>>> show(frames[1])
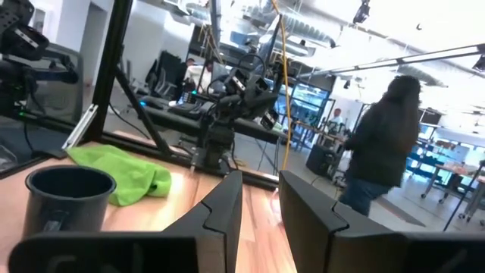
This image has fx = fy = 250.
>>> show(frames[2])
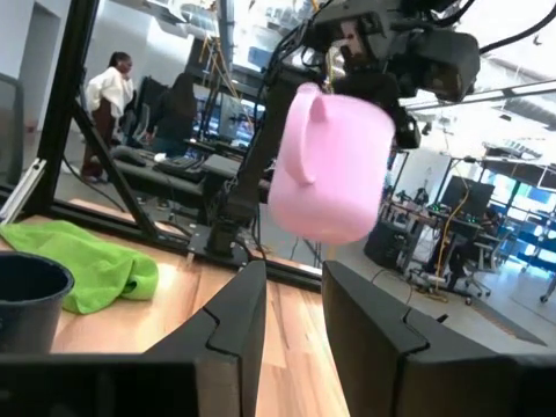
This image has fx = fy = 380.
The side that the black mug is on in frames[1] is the left.
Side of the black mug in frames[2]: left.
